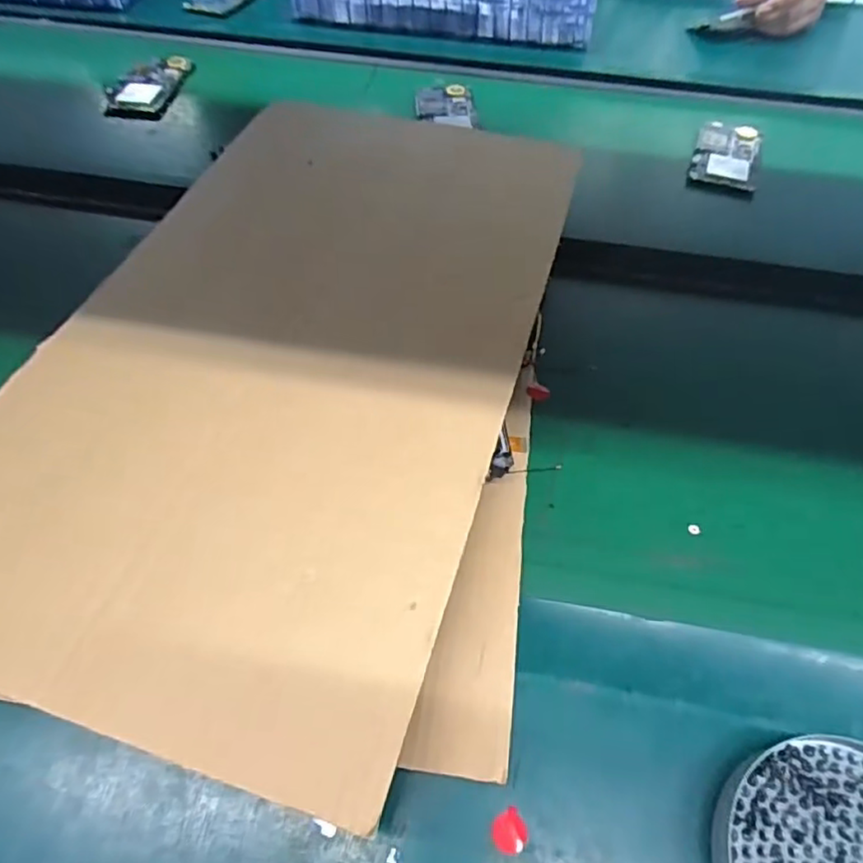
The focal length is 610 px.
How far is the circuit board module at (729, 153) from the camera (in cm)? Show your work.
Endpoints: (692, 151), (759, 162)
True size: about 7.0 cm
Apparent size = sqrt((759 - 692)^2 + (162 - 151)^2) = 68 px
Distance = focal length * true size / apparent size = 610 * 7.0 / 68 = 62.8 cm
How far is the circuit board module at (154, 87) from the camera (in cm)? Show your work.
Endpoints: (104, 101), (193, 72)
True size: about 10.3 cm
Apparent size = sqrt((193 - 104)^2 + (101 - 72)^2) = 94 px
Distance = focal length * true size / apparent size = 610 * 10.3 / 94 = 66.8 cm
